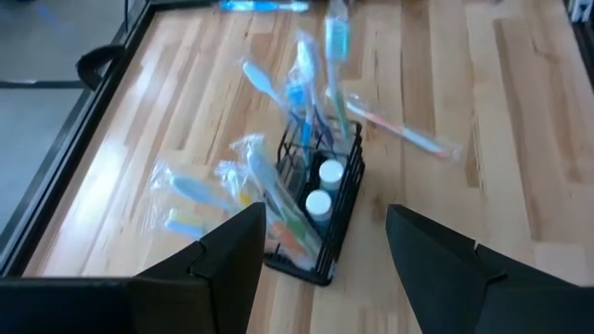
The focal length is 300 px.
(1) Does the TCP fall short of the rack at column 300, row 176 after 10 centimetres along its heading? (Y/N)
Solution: Y
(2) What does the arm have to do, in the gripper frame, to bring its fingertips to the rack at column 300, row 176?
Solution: 0.9 centimetres left, then 5.7 centimetres down, then 19.2 centimetres forward
